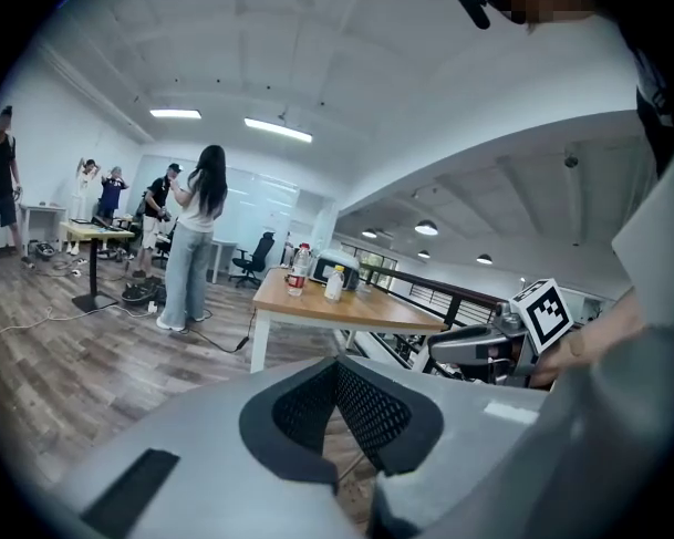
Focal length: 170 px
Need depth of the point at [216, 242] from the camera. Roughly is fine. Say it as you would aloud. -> Two hundred fifty-six centimetres
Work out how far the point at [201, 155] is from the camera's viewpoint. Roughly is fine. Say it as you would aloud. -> One hundred three centimetres
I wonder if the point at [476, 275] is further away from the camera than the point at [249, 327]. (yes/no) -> Yes
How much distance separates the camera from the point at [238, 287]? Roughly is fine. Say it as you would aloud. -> Two hundred eighty-six centimetres
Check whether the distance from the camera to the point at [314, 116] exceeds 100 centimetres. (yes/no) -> Yes
